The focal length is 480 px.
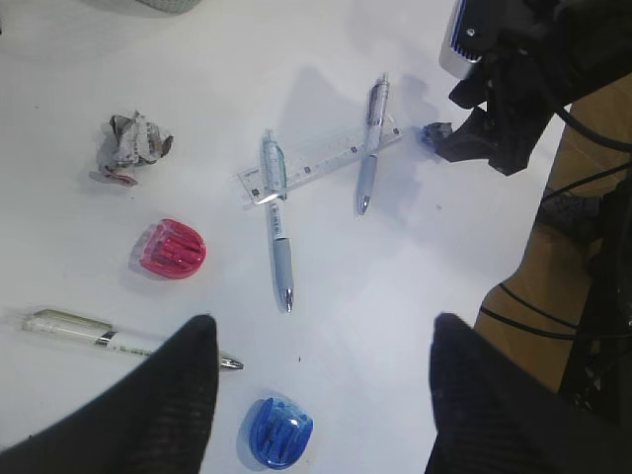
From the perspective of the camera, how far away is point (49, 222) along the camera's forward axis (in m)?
0.324

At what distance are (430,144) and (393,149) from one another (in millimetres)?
41

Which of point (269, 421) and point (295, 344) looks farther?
point (295, 344)

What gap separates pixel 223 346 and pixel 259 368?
0.098 feet

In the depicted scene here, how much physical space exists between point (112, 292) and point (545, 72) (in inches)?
12.51

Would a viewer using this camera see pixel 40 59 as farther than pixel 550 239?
No

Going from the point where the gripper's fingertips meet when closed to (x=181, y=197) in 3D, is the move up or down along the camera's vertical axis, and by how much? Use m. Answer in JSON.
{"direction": "up", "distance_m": 0.050}

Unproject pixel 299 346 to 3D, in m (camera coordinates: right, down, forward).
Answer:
(-0.013, 0.092, 0.358)

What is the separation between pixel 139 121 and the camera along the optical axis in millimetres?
339

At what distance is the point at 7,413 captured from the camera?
28.5 centimetres

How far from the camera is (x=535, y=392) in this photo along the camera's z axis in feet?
0.270

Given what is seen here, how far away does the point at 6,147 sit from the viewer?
0.329m

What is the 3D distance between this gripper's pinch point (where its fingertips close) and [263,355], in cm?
23.9

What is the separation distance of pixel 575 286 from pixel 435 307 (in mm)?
1323

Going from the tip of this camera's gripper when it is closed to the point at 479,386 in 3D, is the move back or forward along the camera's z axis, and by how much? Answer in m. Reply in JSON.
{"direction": "back", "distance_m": 0.030}

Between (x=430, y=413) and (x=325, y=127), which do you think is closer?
(x=430, y=413)

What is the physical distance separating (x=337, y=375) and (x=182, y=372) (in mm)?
286

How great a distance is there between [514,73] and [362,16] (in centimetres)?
20.0

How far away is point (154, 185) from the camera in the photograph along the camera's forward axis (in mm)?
356

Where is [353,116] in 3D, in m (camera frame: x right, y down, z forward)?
(0.032, -0.095, 0.438)

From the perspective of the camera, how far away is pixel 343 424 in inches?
13.88

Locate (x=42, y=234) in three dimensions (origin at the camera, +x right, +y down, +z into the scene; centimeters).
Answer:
(-17.9, 0.9, 32.1)

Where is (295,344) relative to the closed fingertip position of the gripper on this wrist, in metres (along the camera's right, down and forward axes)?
(-0.018, 0.059, 0.237)

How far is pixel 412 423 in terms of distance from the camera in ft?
1.220

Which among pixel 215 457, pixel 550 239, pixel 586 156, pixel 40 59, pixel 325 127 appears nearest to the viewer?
pixel 215 457

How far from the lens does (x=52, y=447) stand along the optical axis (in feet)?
0.218

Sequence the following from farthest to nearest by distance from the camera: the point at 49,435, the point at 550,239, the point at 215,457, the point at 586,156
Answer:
the point at 586,156
the point at 550,239
the point at 215,457
the point at 49,435
